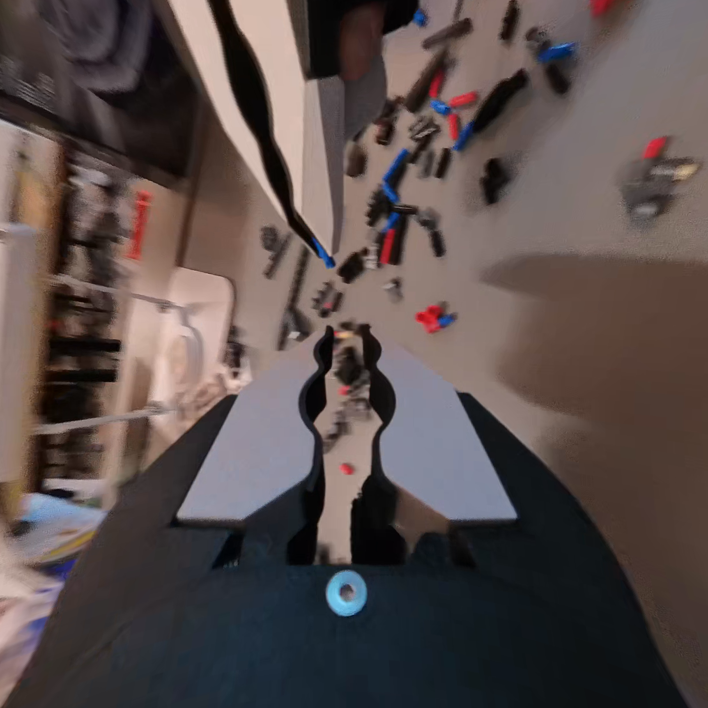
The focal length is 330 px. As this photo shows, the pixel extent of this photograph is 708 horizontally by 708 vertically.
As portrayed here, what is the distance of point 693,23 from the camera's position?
0.145 meters

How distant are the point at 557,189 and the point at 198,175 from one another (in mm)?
429

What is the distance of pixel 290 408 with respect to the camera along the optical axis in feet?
0.291

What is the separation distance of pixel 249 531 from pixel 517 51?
0.860 ft

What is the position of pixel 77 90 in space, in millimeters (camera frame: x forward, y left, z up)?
(364, 301, 285)

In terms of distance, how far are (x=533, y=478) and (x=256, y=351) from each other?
29.8cm

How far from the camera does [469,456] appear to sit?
7.5 centimetres

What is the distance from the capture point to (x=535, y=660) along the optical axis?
0.137ft

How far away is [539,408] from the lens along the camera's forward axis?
0.172 m

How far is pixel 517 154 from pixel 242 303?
275 mm

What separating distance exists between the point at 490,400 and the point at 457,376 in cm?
2.3

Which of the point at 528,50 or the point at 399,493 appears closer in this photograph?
the point at 399,493

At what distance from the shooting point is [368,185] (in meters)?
0.253

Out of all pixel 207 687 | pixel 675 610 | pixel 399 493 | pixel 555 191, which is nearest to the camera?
pixel 207 687

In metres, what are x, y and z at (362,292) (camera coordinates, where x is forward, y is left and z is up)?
(0.250, -0.006, 0.046)

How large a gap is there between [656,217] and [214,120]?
46.5 centimetres

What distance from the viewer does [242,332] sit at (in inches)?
13.83

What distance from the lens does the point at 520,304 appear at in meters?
0.180

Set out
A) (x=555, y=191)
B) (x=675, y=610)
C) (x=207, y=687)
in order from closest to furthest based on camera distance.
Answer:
(x=207, y=687) < (x=675, y=610) < (x=555, y=191)

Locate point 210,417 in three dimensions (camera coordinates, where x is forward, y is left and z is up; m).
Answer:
(0.085, 0.038, -0.017)

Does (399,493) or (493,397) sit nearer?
(399,493)

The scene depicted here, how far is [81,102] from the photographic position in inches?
14.51
